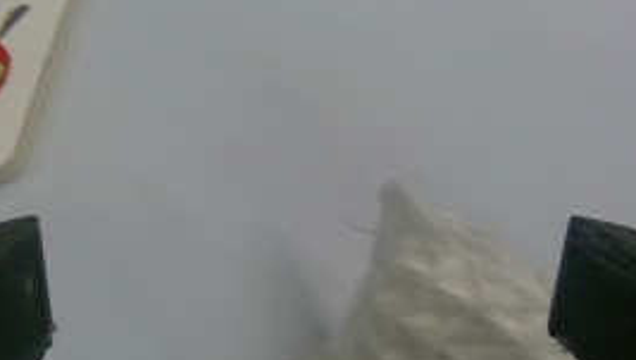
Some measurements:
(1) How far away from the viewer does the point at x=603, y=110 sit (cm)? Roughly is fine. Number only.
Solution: 25
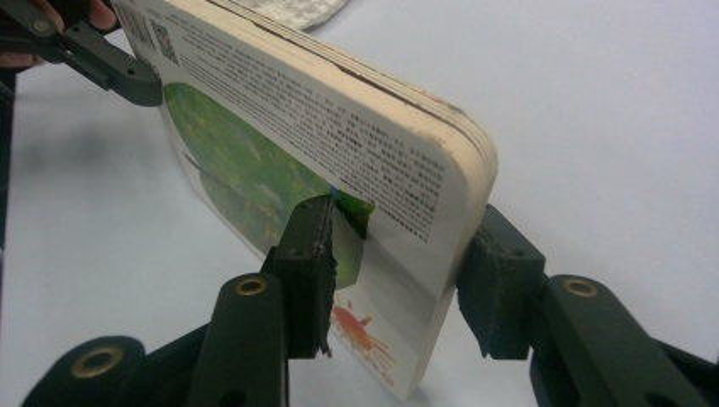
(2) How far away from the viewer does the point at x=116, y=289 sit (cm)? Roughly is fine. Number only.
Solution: 21
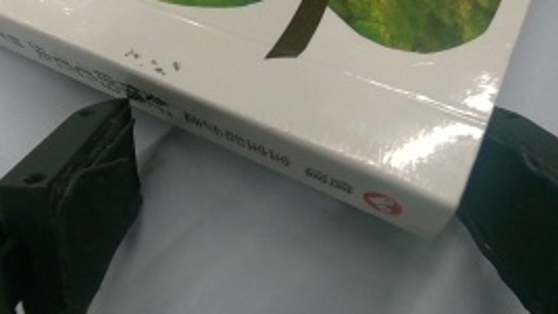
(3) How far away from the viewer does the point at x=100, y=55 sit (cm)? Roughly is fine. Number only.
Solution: 8
